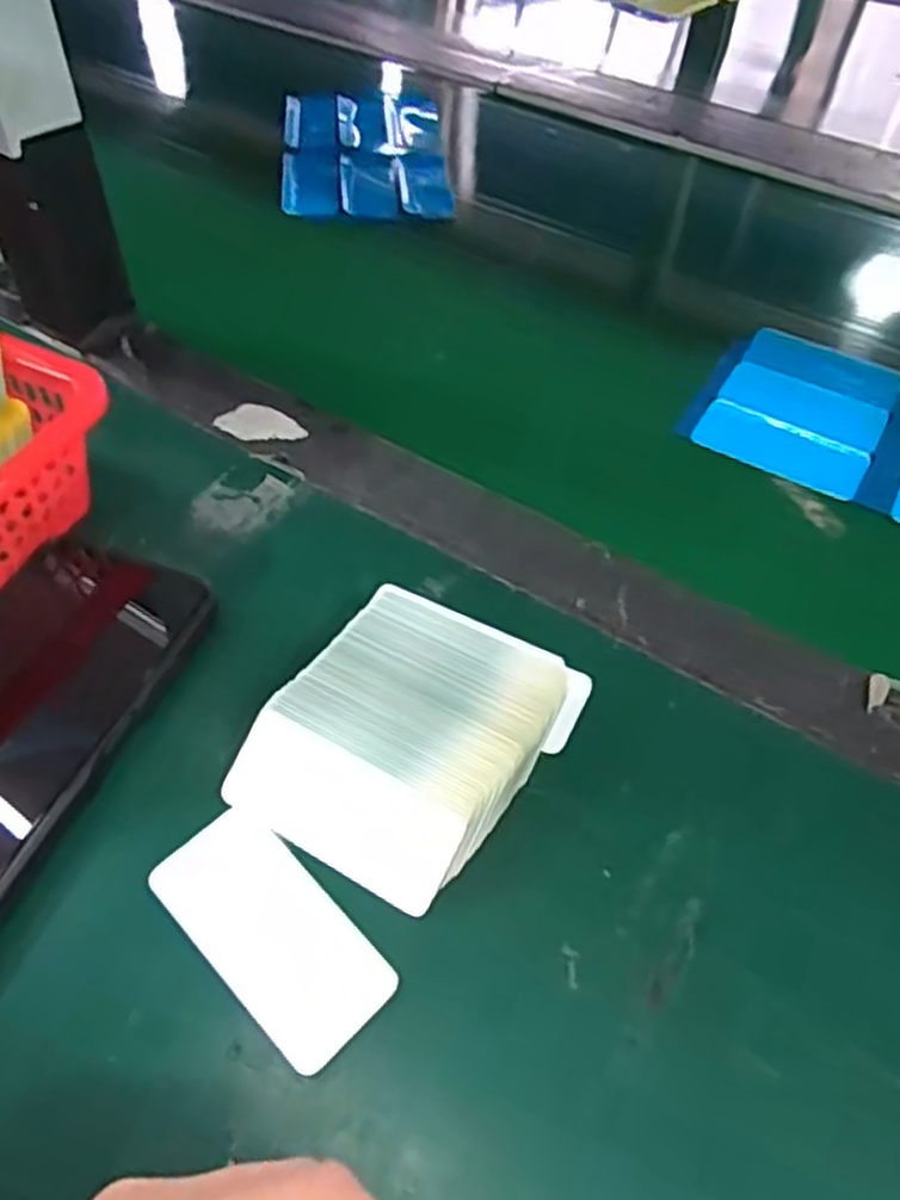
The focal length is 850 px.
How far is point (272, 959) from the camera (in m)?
0.261
